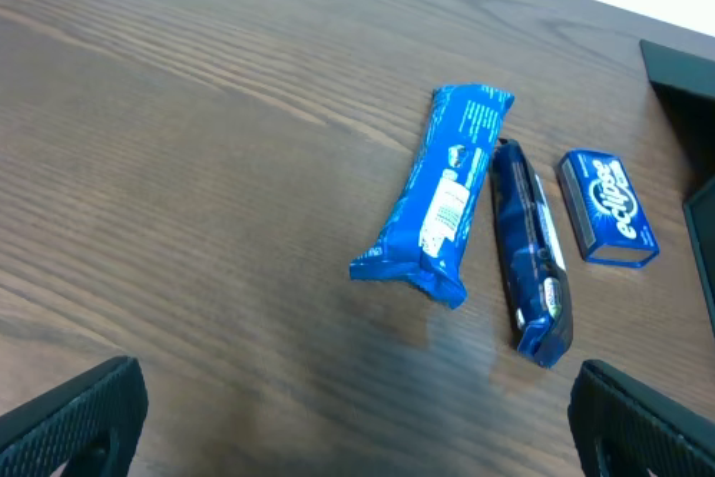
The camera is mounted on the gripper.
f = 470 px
(1) If the robot turns its camera a little to the right, does the small blue Eclipse box seen at (616, 241) move toward the middle of the view?
A. yes
B. no
Solution: A
(2) Suppose a robot must pull the small blue Eclipse box seen at (616, 241), not push it, so it lines up with the image centre. Which side of the small blue Eclipse box seen at (616, 241) should the gripper hold, right or left?
A. left
B. right
Solution: A
